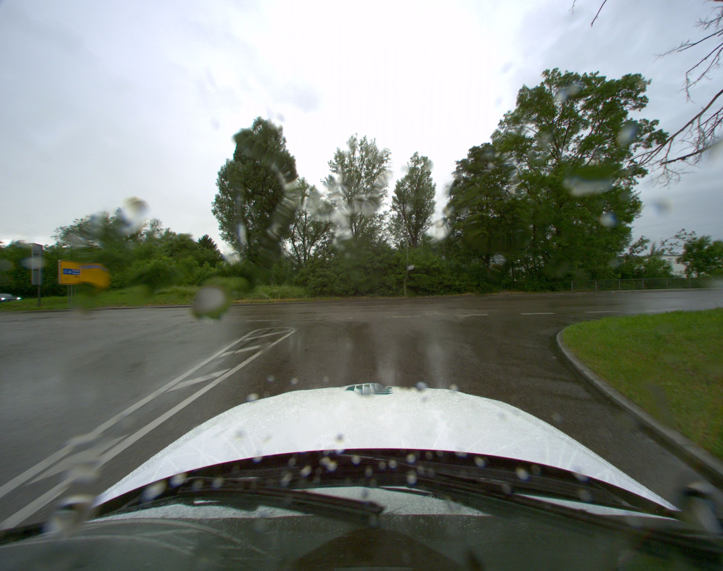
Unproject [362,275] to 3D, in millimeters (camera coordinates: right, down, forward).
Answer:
(-387, -760, 25159)

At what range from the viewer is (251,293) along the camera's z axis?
24635 mm

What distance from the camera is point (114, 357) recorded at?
19.7ft

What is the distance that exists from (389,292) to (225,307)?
1468 cm

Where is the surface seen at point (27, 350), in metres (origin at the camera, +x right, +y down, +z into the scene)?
(-8.79, 1.69, 7.00)

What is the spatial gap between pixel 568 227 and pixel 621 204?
22.5 feet

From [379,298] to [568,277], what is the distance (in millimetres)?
18416

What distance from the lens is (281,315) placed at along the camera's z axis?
13188mm

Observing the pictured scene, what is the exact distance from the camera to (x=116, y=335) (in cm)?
886

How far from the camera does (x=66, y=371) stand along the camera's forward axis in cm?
501

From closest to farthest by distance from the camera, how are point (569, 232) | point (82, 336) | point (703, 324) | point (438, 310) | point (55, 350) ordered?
point (55, 350) < point (703, 324) < point (82, 336) < point (438, 310) < point (569, 232)

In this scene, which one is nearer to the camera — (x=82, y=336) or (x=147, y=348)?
(x=147, y=348)

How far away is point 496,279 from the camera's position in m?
26.3

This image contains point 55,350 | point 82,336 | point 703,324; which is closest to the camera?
point 55,350

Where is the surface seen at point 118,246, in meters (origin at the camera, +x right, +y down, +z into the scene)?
(-39.18, -5.80, 42.73)

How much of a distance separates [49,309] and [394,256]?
29237mm

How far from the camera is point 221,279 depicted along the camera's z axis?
29304 millimetres

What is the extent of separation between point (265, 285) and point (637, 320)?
30487mm

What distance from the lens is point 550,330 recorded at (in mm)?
8104

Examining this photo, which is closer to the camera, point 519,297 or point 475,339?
point 475,339

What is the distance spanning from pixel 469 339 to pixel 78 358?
906 cm

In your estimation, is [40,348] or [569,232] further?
[569,232]

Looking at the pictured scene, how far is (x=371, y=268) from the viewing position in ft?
82.1
